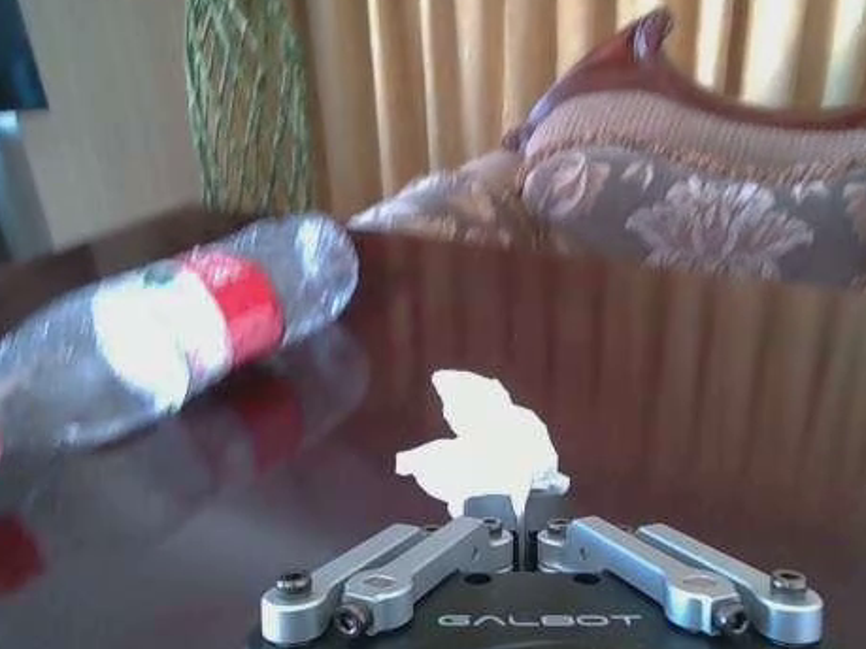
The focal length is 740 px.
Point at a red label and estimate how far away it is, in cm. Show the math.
Pixel: (242, 291)
Edge pixels: (214, 249), (267, 354)
Span in the image = √((267 − 214)² + (354 − 249)²) = 118 px
Actual span ≈ 5.4 cm
Distance = focal length × actual span / span in the image = 740 × 5.4 / 118 = 33.9 cm
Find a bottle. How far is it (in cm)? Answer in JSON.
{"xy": [112, 357], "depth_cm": 29.6}
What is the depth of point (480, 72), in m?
2.325
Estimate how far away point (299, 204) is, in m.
2.045
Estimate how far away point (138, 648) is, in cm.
21.8
